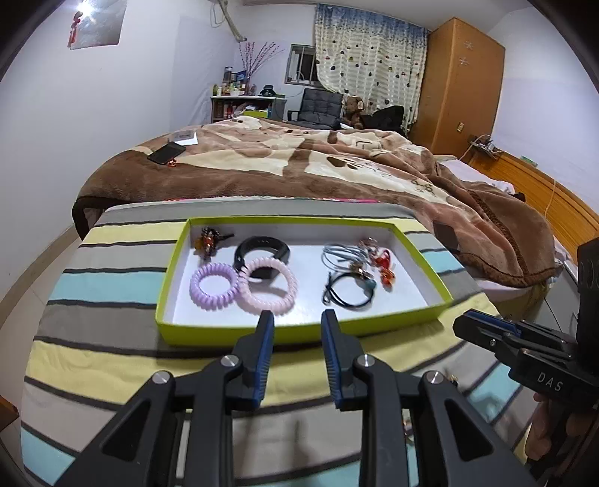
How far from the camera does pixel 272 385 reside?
0.150 metres

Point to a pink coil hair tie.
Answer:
[268, 287]

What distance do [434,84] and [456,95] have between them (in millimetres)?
352

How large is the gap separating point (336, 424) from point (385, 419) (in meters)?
0.111

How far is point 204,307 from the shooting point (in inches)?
7.72

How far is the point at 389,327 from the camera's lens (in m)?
0.196

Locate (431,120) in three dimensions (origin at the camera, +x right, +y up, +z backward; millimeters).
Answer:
(1211, 1225, -1534)

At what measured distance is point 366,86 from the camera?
193.0 centimetres

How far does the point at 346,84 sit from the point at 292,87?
624 millimetres

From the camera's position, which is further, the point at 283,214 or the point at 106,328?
the point at 283,214

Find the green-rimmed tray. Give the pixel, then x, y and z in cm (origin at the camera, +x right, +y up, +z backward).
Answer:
(300, 330), at (0.3, -5.4, -16.5)

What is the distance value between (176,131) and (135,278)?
85.2cm

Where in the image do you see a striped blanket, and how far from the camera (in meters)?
[112,285], 0.190 meters

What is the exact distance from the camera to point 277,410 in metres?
0.136

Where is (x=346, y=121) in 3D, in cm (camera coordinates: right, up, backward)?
(53.7, 147.1, -213.7)

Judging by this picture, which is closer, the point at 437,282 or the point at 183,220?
the point at 437,282

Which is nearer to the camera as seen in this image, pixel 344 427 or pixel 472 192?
pixel 344 427

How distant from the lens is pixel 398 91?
1.864m

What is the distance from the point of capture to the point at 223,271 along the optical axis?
228mm

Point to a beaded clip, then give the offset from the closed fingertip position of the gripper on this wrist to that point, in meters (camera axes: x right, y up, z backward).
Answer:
(208, 242), offset (-0.095, 0.051, -0.106)

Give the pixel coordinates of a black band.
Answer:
[262, 249]

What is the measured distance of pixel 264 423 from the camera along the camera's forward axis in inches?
5.00

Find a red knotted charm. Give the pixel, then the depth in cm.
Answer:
[385,263], 26.7 cm
